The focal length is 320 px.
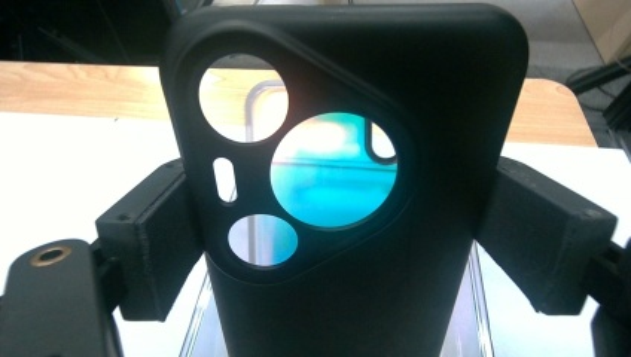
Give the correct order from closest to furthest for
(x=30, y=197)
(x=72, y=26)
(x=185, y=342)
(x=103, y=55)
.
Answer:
(x=185, y=342) < (x=30, y=197) < (x=72, y=26) < (x=103, y=55)

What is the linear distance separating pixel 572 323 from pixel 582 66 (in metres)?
1.72

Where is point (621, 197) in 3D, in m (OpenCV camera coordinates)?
(0.199, 0.012, 0.209)

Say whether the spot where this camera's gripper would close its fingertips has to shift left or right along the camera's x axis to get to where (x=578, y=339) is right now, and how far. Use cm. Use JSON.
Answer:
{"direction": "right", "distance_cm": 12.1}

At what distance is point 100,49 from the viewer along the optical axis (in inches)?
49.04

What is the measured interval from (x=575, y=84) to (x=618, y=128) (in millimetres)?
218

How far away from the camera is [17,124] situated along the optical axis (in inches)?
11.56

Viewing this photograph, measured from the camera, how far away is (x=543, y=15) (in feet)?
5.44

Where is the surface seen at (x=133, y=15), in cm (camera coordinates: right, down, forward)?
(-68.5, -61.3, 120.9)

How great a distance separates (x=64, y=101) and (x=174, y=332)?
0.30 metres

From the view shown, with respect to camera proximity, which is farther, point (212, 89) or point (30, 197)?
point (212, 89)

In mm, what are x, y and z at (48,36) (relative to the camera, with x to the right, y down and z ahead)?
(-957, -509, 1153)

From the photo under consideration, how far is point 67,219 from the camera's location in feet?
0.75

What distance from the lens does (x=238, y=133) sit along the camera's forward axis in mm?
268

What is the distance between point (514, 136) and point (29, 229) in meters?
0.38

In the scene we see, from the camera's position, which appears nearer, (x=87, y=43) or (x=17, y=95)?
(x=17, y=95)

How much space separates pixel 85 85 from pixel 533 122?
454 millimetres

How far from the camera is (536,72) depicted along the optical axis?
4.631 feet

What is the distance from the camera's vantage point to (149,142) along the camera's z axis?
0.878ft

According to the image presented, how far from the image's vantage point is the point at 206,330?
0.583 feet

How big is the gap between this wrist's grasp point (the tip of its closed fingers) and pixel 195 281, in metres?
0.13

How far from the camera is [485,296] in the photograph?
0.17m

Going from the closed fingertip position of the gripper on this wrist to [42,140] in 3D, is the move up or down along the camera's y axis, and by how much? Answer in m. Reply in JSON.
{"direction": "up", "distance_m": 0.039}

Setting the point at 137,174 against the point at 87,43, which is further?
the point at 87,43

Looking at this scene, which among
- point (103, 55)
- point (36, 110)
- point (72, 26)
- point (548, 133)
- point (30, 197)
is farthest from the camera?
point (103, 55)

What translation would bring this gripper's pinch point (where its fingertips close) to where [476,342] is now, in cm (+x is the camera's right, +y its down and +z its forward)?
(7.3, 7.7, 5.0)

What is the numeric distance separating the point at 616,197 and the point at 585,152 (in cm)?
3.8
